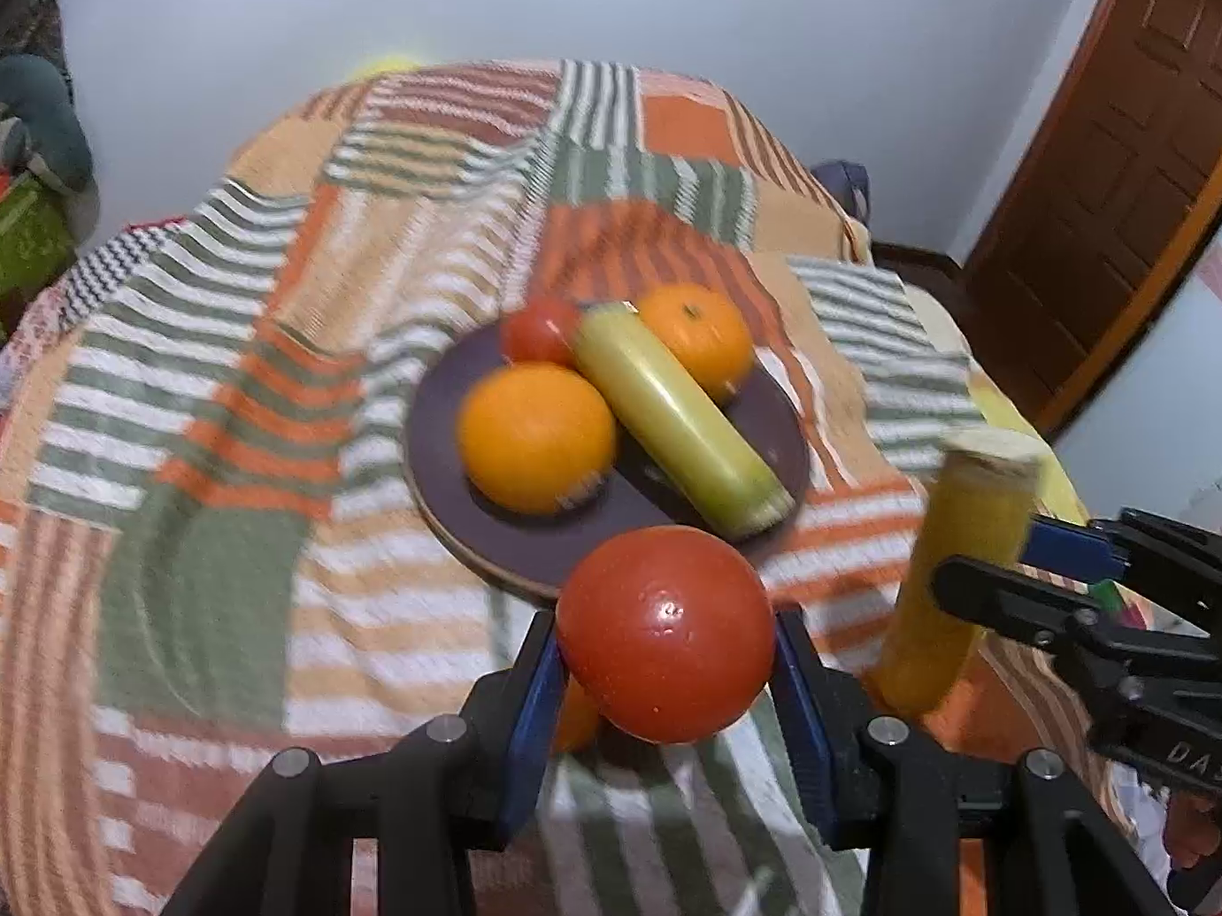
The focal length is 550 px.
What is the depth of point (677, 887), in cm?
13.3
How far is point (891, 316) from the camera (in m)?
0.406
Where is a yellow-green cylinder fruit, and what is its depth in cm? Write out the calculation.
Pixel: (686, 434)
Endpoints: (583, 315), (765, 526)
Size in the image = √((765 − 583)² + (526 − 315)²) = 279 px
Actual size ≈ 11.4 cm
Depth = focal length × actual size ÷ size in the image = 550 × 11.4 ÷ 279 = 22.5 cm
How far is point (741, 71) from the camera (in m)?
1.118
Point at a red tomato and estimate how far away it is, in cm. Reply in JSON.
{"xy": [661, 618], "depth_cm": 9.6}
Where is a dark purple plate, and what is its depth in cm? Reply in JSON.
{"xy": [528, 553], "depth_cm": 20.0}
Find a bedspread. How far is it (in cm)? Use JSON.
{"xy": [214, 578], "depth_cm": 15.7}
